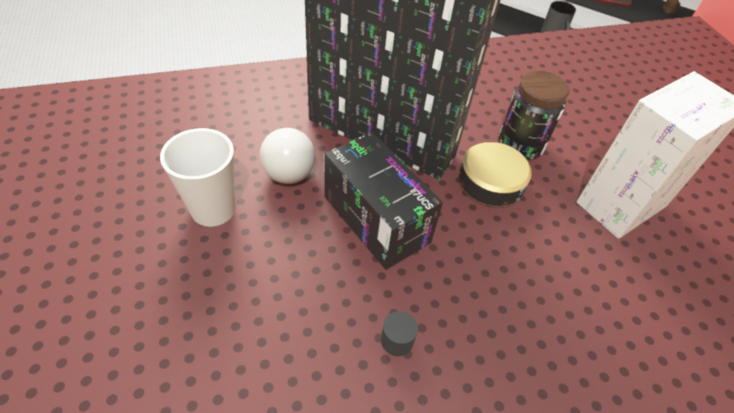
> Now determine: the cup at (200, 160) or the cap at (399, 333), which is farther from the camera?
the cup
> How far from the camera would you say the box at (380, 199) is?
51.7 centimetres
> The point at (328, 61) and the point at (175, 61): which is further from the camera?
the point at (175, 61)
